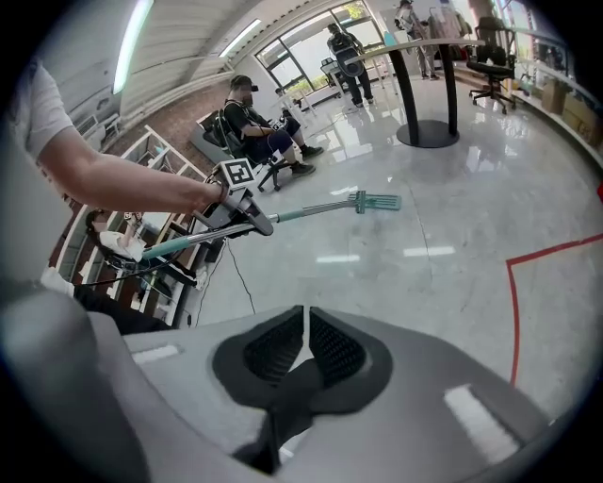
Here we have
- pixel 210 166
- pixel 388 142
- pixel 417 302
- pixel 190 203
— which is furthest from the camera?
pixel 210 166

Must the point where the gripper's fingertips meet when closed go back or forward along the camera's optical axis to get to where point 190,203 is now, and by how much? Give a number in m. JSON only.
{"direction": "forward", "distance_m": 0.126}

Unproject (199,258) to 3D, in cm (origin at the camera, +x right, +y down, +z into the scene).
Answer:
(-146.8, 26.1, 172.8)

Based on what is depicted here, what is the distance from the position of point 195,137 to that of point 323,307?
314.3 cm

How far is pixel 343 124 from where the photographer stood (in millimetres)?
1604

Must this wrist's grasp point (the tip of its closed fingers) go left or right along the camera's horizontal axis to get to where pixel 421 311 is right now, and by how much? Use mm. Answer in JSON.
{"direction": "right", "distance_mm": 471}

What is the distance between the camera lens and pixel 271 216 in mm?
367

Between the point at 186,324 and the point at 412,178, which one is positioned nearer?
the point at 412,178

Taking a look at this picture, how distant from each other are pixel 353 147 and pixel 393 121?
0.623 meters

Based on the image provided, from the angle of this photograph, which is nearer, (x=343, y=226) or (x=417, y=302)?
(x=417, y=302)

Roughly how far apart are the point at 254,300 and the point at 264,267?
0.814 feet

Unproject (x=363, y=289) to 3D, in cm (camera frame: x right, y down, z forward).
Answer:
(27.2, 22.5, 60.9)

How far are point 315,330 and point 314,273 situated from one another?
2.323ft

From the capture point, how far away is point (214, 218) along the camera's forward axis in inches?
10.25

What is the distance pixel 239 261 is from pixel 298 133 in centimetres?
139.0

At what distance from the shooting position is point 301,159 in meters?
1.503

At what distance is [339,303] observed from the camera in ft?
2.088

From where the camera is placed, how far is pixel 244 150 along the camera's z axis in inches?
41.38

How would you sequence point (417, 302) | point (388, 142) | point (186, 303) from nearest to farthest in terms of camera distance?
1. point (417, 302)
2. point (388, 142)
3. point (186, 303)

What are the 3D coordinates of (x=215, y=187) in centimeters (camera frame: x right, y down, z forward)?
(-18.5, -11.1, 26.0)

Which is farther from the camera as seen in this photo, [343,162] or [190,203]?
[343,162]

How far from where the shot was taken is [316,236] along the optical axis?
2.997 ft

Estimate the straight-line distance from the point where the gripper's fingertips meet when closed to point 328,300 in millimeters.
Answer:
630

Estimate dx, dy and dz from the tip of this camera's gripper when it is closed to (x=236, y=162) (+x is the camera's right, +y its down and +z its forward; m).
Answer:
(-0.140, -0.223, 0.167)

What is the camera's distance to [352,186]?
0.951m

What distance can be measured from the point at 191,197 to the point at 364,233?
0.750 metres

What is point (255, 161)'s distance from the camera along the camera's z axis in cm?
116.1
